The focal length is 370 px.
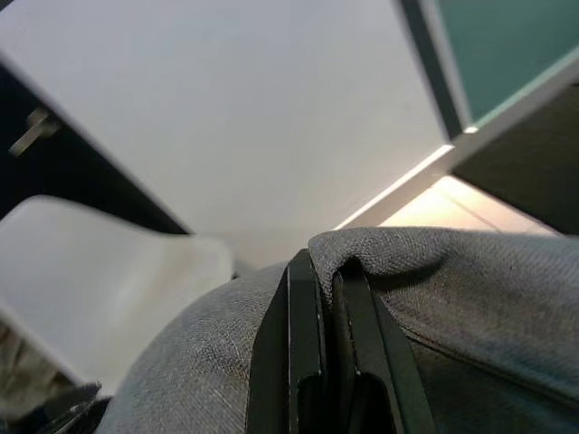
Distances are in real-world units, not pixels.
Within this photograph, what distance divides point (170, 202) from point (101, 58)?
1.178 feet

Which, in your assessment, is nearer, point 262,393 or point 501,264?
point 262,393

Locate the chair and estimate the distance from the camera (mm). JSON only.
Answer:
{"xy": [100, 289], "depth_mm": 919}

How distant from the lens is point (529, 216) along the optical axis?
2.984ft

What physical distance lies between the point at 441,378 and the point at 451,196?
1.109m

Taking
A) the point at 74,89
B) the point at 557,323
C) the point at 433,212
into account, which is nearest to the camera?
the point at 557,323

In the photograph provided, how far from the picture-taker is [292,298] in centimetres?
8.3

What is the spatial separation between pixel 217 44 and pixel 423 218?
749 mm

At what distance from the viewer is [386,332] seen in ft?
0.247

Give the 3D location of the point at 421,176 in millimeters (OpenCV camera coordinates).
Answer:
(421, -113, 1145)

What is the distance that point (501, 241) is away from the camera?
10.2cm

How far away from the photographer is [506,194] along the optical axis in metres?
0.982

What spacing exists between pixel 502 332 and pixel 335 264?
0.150ft

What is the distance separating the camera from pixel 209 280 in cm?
81.5

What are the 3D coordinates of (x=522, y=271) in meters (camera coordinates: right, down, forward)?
(0.061, 0.015, 0.094)

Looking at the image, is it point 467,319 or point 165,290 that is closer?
point 467,319

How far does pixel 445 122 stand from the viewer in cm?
109.0

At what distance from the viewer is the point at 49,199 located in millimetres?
911
